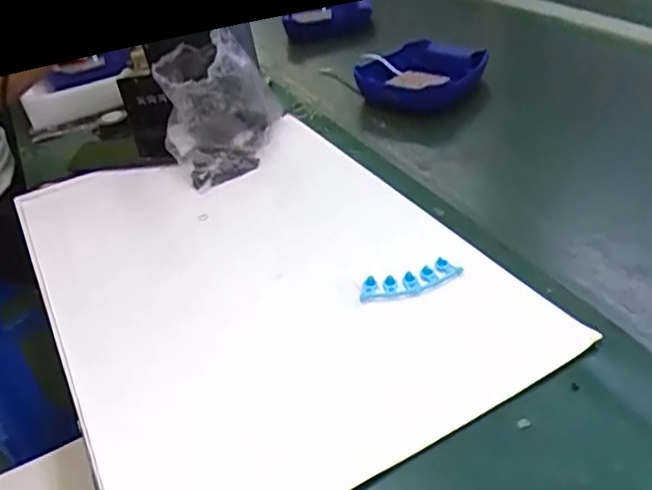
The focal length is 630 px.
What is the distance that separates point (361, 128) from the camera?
1.02m

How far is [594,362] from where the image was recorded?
0.48 metres

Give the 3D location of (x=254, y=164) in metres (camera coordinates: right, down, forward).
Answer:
(-0.092, -0.104, 0.812)

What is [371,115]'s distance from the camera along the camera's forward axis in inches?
38.83

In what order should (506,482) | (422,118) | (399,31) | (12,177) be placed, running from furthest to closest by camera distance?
(399,31) > (12,177) > (422,118) > (506,482)

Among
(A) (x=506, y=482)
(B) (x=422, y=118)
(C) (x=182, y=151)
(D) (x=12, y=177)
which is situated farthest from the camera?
(D) (x=12, y=177)

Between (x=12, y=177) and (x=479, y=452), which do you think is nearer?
(x=479, y=452)

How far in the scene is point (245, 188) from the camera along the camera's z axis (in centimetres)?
82.8

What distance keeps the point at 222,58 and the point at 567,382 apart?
52.9cm

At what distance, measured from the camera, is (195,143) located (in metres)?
0.82

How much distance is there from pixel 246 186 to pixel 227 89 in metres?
0.13

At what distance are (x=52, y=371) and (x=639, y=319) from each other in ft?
3.92

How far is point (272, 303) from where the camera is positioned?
1.09 meters

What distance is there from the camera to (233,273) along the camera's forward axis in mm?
977

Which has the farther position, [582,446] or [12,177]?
[12,177]

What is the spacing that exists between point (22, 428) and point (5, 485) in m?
0.46

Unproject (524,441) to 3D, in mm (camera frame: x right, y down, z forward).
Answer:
(136, 134, 429)

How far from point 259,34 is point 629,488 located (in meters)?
0.92

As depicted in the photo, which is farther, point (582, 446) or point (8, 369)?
point (8, 369)

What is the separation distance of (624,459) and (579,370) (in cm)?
8.0

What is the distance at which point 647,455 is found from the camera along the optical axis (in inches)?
16.06

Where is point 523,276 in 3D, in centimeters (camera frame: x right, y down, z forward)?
(17.9, 2.9, 56.8)

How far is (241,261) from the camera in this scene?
962 millimetres
